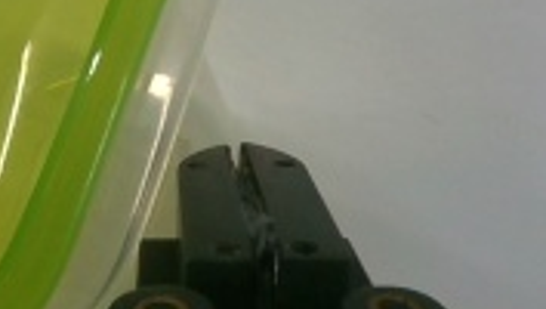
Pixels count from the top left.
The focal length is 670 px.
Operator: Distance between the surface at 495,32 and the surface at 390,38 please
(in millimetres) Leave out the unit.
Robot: 20
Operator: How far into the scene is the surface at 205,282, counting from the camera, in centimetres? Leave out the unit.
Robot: 7.8
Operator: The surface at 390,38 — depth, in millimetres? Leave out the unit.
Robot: 143
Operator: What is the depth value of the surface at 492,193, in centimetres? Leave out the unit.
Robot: 12.7
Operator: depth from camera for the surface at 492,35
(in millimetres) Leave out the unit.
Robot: 138
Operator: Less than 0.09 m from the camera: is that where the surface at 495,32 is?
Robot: no
